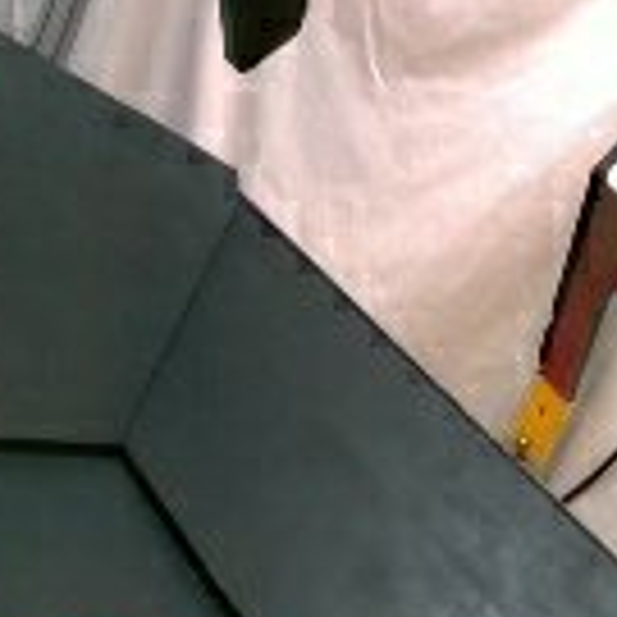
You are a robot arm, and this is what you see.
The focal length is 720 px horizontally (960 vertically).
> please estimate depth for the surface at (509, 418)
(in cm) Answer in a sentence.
The distance from the camera to the surface at (509, 418) is 61.0 cm.
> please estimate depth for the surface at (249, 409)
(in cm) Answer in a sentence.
The distance from the camera to the surface at (249, 409) is 54.1 cm.
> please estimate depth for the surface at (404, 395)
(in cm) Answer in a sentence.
The distance from the camera to the surface at (404, 395) is 54.3 cm.
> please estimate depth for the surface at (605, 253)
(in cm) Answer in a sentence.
The distance from the camera to the surface at (605, 253) is 11.3 cm.
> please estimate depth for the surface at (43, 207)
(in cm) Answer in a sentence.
The distance from the camera to the surface at (43, 207) is 50.0 cm.
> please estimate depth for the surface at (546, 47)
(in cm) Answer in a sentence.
The distance from the camera to the surface at (546, 47) is 65.3 cm.
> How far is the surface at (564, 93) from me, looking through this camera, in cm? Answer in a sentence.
The range from the camera to the surface at (564, 93) is 62.4 cm.
